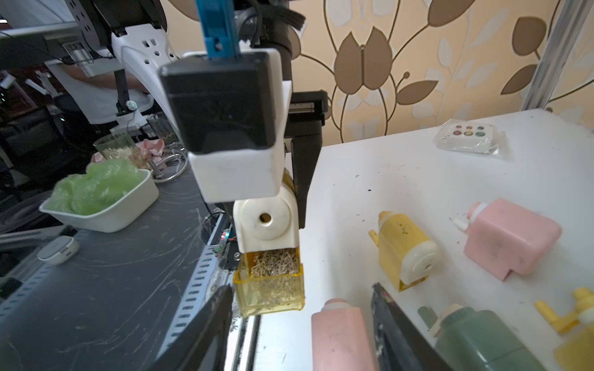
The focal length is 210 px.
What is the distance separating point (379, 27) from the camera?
51.0 centimetres

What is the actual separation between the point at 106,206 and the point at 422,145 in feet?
2.563

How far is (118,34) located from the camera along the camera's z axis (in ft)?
0.817

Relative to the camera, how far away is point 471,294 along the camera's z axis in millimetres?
261

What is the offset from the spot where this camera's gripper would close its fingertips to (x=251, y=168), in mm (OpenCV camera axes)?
(-18, -55, -22)

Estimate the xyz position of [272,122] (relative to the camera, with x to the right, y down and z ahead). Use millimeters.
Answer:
(-10, -18, 68)

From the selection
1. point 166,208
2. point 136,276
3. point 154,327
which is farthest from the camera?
point 166,208

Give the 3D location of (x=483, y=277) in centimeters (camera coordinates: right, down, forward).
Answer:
(23.9, 11.8, 27.5)

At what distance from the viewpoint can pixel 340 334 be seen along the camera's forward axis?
19.1 centimetres

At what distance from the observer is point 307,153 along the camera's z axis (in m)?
0.157

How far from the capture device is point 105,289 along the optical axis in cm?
37.7

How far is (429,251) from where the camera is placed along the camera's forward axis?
0.751 feet

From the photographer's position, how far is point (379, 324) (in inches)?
3.08

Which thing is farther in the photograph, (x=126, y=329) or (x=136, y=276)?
(x=136, y=276)

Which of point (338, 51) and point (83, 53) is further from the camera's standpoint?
point (83, 53)

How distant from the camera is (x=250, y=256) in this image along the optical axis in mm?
165

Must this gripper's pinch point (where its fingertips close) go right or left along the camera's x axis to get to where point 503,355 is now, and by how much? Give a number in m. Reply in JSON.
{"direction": "right", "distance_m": 0.151}

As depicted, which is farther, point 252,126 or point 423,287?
point 423,287

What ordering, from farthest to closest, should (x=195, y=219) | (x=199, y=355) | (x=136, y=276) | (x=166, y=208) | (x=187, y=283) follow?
1. (x=166, y=208)
2. (x=195, y=219)
3. (x=136, y=276)
4. (x=187, y=283)
5. (x=199, y=355)

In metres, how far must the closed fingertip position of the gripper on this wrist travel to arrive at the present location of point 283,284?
0.062

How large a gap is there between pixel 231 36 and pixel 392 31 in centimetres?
59.5

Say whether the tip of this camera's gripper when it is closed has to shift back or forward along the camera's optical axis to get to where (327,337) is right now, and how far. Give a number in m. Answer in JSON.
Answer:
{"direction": "forward", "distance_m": 0.098}

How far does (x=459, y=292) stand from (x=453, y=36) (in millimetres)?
563

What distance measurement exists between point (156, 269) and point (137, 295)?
45 mm

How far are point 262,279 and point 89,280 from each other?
0.469m

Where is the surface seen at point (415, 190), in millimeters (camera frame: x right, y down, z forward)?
(227, 15, 417)

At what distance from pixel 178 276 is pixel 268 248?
30.3cm
